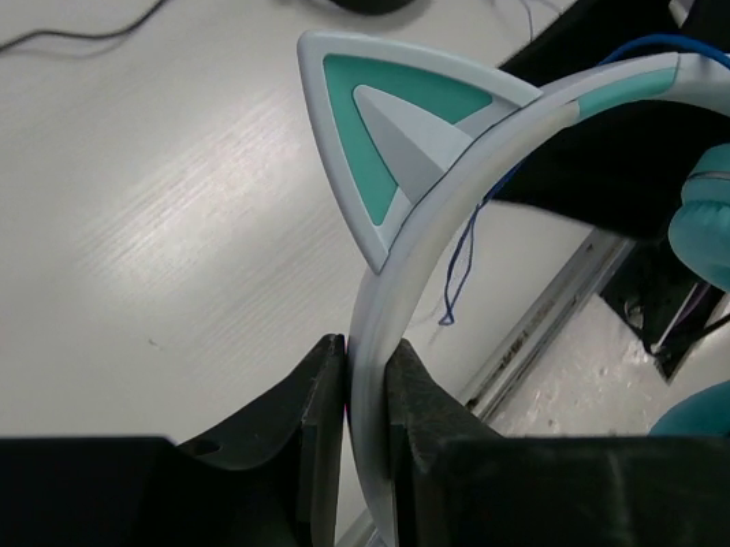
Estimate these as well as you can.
Q1. Estimate the camera's range to the spot at pixel column 409, row 305. In centimetres, please. Format: JSON
A1. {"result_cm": 12.0}

Q2. Which would the camera see as farther away: the spot at pixel column 685, row 60 or the spot at pixel column 197, row 257? Format: JSON
A2. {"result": "spot at pixel column 197, row 257"}

Q3. I'd like the distance from the camera to the spot at pixel column 252, row 172. In centimetres, please. Format: JSON
A3. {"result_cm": 41.8}

Q4. What's the distance to the spot at pixel column 347, row 404 from the camera position? In centimetres, please. Format: JSON
A4. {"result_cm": 12.6}

Q5. Which sits further from the lens, the spot at pixel column 311, row 279 or the spot at pixel column 416, row 239? Format: JSON
A5. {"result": "spot at pixel column 311, row 279"}

